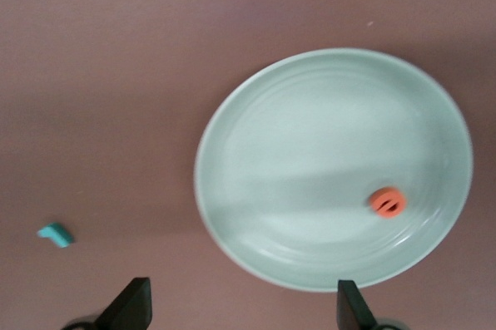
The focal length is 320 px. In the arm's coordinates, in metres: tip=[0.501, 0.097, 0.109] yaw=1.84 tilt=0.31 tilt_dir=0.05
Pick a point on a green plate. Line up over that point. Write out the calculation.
Green plate: pixel (328, 127)
Going straight down, the gripper lands at: (263, 188)
Error right in the picture ≈ 0.049 m
Error up in the picture ≈ 0.053 m
Picture right, in the arm's axes = (cos(yaw), sin(yaw)) = (cos(1.84), sin(1.84)) = (-0.266, 0.964)
Picture up, in the arm's axes = (-sin(yaw), cos(yaw)) = (-0.964, -0.266)
Move = error right × picture right + error up × picture up = 0.049 × (-0.266, 0.964) + 0.053 × (-0.964, -0.266) = (-0.064, 0.033) m
Target = tip + move = (0.501, 0.097) + (-0.064, 0.033) = (0.437, 0.130) m
Length of the move = √((-0.064)² + 0.033²) = 0.072 m
Lined up to begin with (within 0.02 m)? 0.072 ≥ 0.02, so no
